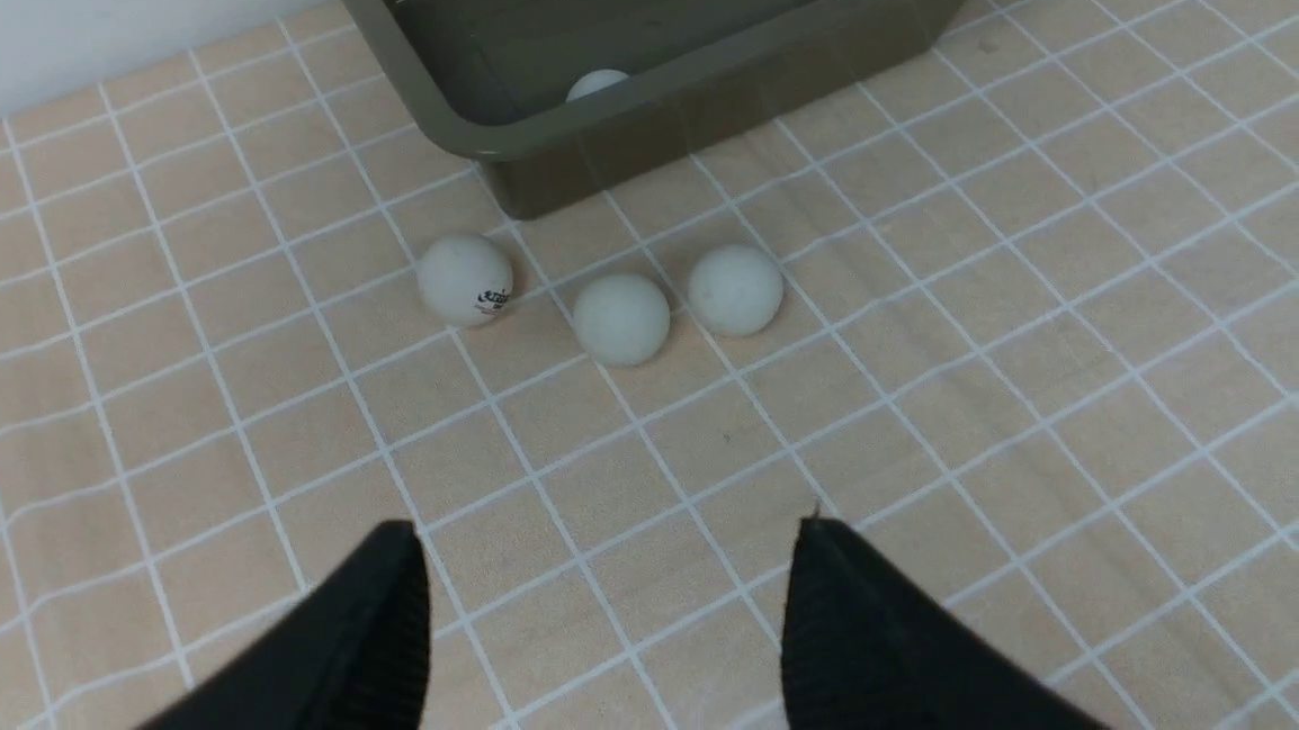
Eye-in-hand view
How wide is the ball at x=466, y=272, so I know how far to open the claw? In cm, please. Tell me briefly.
The ball at x=466, y=272 measures 3.9 centimeters across.

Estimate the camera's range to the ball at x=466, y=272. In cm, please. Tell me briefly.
Relative to the camera, the ball at x=466, y=272 sits at a depth of 41.7 centimeters.

